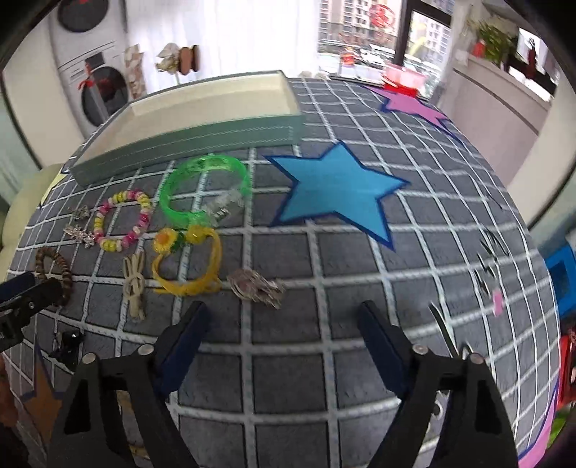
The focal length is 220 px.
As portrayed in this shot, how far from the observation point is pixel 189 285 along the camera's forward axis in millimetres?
122

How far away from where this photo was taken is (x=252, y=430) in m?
0.083

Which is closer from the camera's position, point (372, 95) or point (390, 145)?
point (390, 145)

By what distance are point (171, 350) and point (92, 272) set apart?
0.419 ft

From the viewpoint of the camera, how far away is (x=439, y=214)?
0.159m

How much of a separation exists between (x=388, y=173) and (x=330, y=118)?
118mm

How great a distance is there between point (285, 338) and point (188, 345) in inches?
2.01

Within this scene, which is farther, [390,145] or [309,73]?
[309,73]

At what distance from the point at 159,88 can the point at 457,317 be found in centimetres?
223.3

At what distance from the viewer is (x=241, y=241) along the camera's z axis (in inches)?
5.71

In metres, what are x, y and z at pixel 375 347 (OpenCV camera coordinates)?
(0.042, 0.046, 0.085)

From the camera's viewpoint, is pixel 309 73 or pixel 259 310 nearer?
pixel 259 310

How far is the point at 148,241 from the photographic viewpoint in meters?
0.146

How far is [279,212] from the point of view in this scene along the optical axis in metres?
0.158

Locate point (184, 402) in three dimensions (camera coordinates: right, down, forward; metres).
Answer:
(-0.053, 0.085, 0.089)

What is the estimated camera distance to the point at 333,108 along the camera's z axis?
26.6cm

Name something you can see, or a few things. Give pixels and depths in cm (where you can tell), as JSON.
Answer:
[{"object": "beige clip", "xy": [135, 284], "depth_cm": 12.4}, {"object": "small black clip", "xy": [68, 344]}, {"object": "yellow flower hair tie", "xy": [191, 261]}, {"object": "green bangle", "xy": [205, 191]}, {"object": "silver brooch", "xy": [257, 286], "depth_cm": 12.7}, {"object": "brown bead bracelet", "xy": [59, 268]}]

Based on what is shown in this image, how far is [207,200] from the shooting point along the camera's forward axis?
0.166 m
